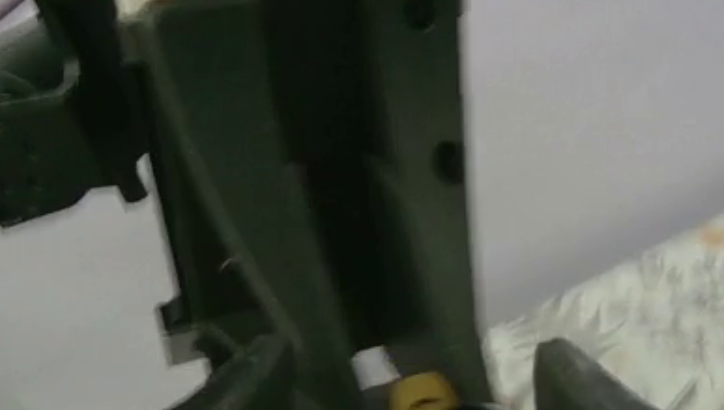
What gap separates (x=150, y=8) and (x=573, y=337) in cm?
67.0

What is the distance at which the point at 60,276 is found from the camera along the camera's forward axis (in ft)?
2.535

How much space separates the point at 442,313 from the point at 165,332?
0.271 ft

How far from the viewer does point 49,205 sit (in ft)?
0.959

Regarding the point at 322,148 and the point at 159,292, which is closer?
the point at 322,148

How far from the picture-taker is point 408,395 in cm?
15.4

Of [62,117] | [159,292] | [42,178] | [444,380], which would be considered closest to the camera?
[444,380]

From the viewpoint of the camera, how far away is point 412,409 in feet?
0.501

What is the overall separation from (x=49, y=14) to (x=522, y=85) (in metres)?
0.596

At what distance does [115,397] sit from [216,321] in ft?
2.275

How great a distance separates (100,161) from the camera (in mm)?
273

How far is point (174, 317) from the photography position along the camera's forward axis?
0.210 meters

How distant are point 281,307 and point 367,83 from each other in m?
0.054

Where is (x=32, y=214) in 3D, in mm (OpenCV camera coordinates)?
(-117, 4, 298)

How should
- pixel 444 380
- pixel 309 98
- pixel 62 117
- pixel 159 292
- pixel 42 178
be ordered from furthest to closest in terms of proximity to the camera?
pixel 159 292 → pixel 42 178 → pixel 62 117 → pixel 309 98 → pixel 444 380

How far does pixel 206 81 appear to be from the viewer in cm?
16.2

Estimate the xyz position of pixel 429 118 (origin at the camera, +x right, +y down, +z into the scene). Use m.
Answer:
(0.015, -0.018, 0.175)

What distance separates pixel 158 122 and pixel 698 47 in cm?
76.0

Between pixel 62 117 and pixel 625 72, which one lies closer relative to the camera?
pixel 62 117

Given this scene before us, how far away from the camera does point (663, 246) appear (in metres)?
0.830

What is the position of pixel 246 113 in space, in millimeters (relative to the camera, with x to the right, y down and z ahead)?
(-23, -18, 164)

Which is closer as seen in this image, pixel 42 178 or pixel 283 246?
pixel 283 246

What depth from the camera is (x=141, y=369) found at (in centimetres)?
82.4
